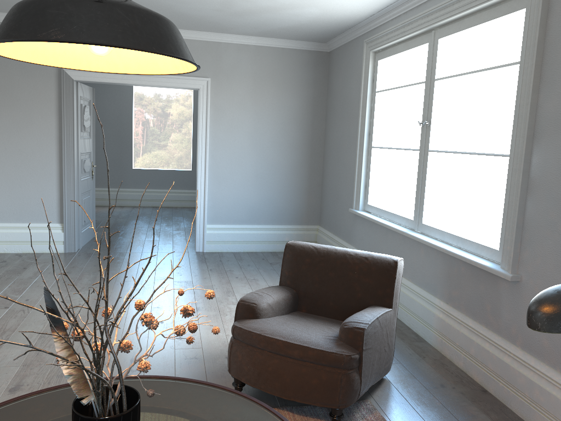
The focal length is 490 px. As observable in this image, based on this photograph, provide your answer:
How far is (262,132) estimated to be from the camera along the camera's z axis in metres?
6.29

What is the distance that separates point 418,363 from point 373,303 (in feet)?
2.35

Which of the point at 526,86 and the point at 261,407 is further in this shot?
the point at 526,86

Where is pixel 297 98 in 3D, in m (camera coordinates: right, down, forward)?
(0.22, -1.41, 6.32)

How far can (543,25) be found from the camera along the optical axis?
8.73ft

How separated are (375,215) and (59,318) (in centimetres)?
396

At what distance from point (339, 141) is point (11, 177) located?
3.92m

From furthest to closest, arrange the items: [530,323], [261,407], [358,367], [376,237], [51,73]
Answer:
[51,73], [376,237], [358,367], [261,407], [530,323]

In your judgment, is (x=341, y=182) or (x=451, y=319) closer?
(x=451, y=319)

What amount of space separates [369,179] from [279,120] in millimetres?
1758

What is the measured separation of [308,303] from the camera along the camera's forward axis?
3.20 meters

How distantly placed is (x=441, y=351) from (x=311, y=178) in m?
3.39

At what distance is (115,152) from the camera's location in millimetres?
9748

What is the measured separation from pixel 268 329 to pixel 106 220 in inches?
248

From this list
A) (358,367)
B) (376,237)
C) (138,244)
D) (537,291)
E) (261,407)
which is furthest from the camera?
(138,244)

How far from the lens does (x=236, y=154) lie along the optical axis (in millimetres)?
6254

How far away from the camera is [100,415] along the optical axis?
1.32 m

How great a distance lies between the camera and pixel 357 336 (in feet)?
8.27

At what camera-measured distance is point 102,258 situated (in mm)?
5749

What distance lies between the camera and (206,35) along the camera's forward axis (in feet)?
19.5

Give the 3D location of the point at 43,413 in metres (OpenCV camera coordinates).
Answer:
(-0.84, 0.73, 1.73)

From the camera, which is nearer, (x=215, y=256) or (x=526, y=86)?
(x=526, y=86)

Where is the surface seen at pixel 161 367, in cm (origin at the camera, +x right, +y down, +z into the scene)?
(-77, 103, 313)
